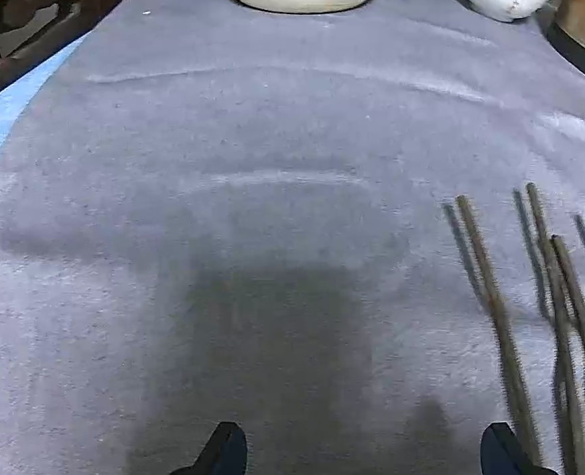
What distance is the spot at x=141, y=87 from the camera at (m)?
Around 0.264 metres
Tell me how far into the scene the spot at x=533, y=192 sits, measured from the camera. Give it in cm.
Around 20.4 centimetres
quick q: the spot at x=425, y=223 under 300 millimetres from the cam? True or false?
True
